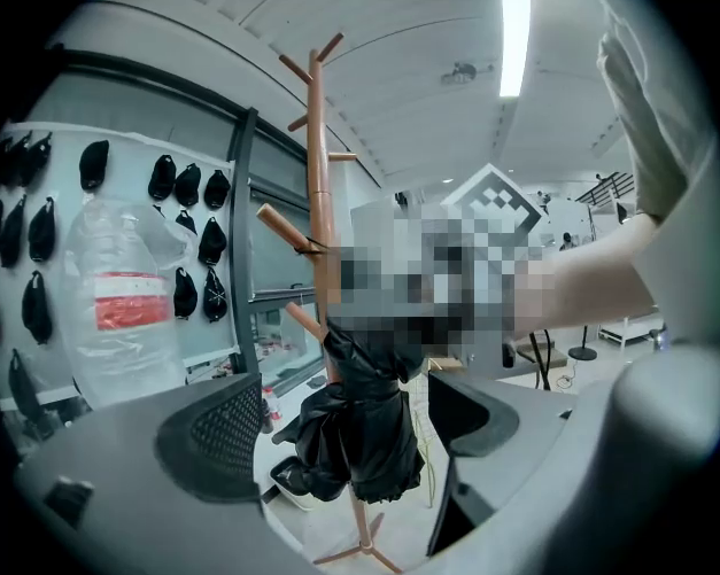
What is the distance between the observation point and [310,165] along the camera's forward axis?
0.22m

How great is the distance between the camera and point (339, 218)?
5.358ft

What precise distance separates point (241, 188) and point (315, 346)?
1435 millimetres

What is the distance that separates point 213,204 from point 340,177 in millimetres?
1260

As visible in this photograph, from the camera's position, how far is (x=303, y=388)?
45.70 inches

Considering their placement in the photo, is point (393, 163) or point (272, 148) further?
point (393, 163)

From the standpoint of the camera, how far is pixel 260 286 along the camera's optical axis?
41.20 inches

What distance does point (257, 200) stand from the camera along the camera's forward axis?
1.04 m

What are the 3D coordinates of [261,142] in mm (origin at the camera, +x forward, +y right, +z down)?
(1116, -851, -1266)

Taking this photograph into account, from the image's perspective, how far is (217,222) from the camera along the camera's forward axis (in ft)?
2.65

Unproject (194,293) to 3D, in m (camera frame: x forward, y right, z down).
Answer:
(0.666, -0.828, 0.028)

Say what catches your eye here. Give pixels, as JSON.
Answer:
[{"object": "umbrella", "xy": [363, 436]}]

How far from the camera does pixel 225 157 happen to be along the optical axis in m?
0.88

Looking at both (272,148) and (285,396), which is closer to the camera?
(285,396)

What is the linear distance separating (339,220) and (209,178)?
1.14 meters

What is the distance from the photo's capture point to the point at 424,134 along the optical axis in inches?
66.62

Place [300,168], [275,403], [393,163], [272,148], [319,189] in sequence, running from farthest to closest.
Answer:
[393,163], [300,168], [272,148], [275,403], [319,189]

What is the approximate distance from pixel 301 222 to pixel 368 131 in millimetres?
1415
